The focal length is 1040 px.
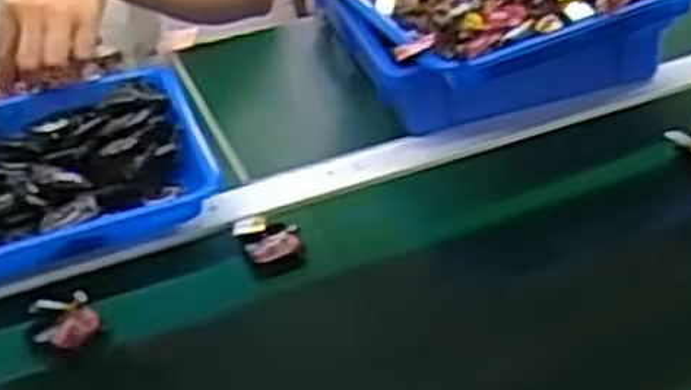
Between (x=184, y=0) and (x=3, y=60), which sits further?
(x=184, y=0)

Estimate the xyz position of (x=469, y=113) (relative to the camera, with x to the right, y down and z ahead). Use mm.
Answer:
(95, -62, 786)

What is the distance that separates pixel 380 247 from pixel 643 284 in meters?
0.574

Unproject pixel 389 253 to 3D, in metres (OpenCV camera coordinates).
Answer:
(0.031, 0.041, 0.730)

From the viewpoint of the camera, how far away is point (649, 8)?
75.0cm

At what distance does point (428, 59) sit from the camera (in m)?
0.725

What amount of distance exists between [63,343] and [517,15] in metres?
0.366

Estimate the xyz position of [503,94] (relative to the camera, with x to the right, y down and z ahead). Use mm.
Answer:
(120, -76, 783)

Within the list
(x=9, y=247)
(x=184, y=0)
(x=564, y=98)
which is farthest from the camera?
(x=184, y=0)

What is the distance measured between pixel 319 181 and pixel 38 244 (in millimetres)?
200

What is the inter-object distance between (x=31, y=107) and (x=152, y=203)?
0.195m

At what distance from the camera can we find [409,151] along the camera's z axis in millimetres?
798

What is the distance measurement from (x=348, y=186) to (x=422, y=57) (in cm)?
12.0

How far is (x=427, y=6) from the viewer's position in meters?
0.787

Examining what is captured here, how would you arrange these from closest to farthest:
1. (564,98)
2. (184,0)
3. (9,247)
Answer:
(9,247) < (564,98) < (184,0)

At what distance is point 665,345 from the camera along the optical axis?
3.936 ft

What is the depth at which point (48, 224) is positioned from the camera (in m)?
0.716

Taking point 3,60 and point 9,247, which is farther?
point 3,60

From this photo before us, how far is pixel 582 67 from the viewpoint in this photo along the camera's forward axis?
801mm

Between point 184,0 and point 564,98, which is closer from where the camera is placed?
point 564,98

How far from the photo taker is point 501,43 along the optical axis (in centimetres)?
72.1

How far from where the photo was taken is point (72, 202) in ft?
2.393

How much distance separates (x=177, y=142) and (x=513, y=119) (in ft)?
0.831
